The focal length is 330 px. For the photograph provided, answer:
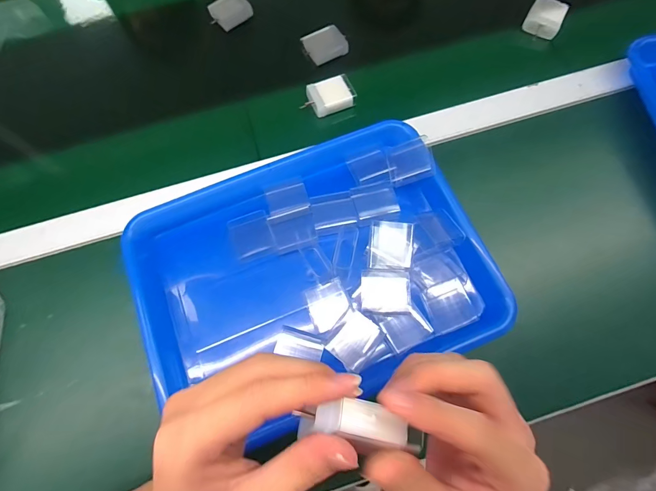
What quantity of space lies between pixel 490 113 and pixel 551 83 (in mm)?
92

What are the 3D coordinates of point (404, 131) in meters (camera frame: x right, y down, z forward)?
(0.083, -0.125, 0.357)

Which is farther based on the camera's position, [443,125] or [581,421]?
[581,421]

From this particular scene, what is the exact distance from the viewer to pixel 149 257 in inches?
12.80

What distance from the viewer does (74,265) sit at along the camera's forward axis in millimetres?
357

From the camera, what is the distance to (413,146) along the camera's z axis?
347mm

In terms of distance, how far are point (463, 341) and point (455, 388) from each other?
0.15 meters

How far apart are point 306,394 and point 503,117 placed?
39.3cm

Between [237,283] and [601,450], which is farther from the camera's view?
[601,450]

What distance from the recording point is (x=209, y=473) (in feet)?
0.48

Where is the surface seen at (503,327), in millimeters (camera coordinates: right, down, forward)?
(159, 74, 296)

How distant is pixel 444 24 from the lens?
894 mm

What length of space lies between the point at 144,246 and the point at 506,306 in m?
0.36

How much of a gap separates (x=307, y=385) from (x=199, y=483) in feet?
0.20

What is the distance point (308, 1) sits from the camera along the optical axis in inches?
37.75

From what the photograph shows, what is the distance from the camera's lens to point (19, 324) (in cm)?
33.0

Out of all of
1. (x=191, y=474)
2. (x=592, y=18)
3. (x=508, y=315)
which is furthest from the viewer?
(x=592, y=18)

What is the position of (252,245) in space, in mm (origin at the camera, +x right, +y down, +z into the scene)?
(-80, 0, 342)

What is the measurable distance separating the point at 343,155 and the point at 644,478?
3.802ft

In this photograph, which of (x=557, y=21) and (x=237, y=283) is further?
(x=557, y=21)

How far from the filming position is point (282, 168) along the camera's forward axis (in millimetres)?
355

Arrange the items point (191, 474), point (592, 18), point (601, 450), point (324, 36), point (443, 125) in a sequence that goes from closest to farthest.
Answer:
point (191, 474) → point (443, 125) → point (324, 36) → point (592, 18) → point (601, 450)

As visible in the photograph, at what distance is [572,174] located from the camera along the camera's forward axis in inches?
18.38
